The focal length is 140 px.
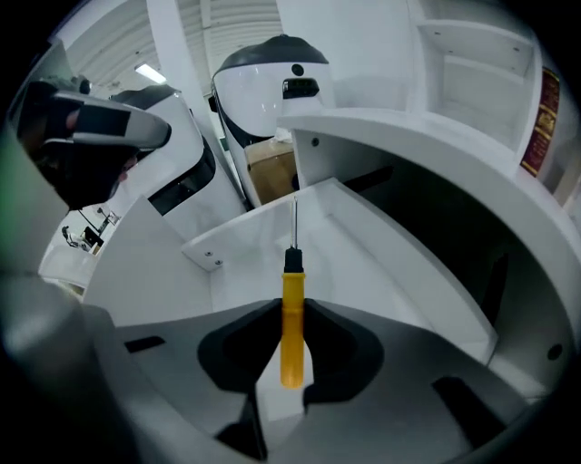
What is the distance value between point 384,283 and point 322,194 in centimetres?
18.6

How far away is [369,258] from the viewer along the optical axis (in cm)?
21.7

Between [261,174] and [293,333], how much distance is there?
1.054 ft

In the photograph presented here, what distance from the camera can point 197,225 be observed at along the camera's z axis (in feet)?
1.907

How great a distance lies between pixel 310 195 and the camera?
0.238 meters

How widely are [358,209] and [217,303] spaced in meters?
0.289

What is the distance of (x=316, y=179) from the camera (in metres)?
0.251

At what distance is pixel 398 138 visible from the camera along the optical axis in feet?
0.204

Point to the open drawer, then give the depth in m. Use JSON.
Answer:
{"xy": [372, 263], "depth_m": 0.212}

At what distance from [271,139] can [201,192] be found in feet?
1.276

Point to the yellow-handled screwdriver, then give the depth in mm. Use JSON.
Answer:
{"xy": [291, 349], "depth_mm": 95}

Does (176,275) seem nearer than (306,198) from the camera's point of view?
Yes

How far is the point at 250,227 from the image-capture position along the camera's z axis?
23.1cm

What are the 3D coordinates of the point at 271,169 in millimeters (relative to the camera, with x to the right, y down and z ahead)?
(-50, -155, 311)

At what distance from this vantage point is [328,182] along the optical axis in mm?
239

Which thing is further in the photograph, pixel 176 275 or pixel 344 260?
pixel 344 260

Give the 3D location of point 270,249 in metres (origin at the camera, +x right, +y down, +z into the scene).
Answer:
(-0.042, 0.032, 0.263)

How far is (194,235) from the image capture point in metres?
0.596
